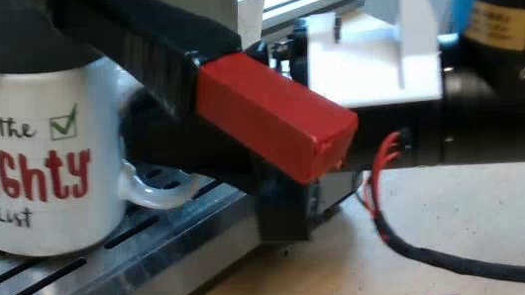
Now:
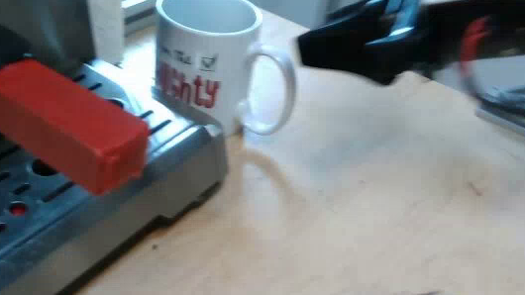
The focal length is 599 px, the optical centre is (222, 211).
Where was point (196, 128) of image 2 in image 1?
hidden
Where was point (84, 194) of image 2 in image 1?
[230, 194]
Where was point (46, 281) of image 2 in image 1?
[191, 274]
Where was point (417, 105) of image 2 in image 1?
out of view
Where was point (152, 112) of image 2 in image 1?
hidden
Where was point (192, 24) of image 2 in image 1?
hidden
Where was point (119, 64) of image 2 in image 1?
hidden
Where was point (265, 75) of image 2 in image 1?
hidden
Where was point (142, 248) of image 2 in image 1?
[274, 254]
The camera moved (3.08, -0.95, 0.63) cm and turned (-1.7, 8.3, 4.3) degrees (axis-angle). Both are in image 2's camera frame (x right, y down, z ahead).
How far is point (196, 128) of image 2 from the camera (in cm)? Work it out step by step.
In image 1: hidden, so can't triangulate
Depth ~ 40.6 cm
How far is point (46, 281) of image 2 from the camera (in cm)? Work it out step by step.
In image 1: (191, 274)
Lens distortion: small
Corrected for the turn = (191, 274) rotated by (1.7, -8.3, -4.3) degrees = (107, 262)
Disparity in x = 107 - 46 = 61 px
Pixels from centre = 107 - 222 = -115 px
Depth = (focal length * move right - pixels from centre * move ahead) / disparity = (599 * 3.08 - (-115) * 0.63) / 61 = (1844.92 - (-72.45)) / 61 = 1917.37 / 61 = 31.4 cm
